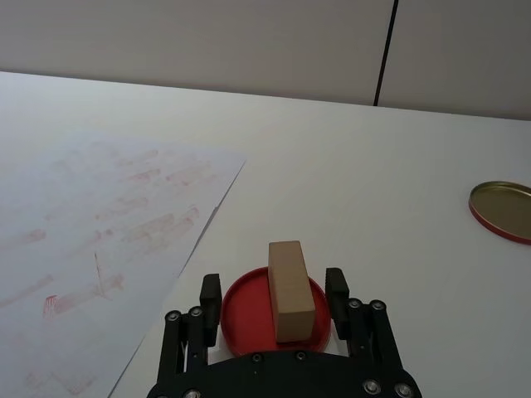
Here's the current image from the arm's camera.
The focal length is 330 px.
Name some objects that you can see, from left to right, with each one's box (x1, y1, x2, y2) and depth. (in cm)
1. white paper sheet: [0, 134, 244, 398]; 25.6 cm
2. red round lid: [221, 267, 330, 356]; 19.6 cm
3. wooden block: [268, 241, 315, 342]; 16.3 cm
4. red round lid: [469, 181, 531, 245]; 26.2 cm

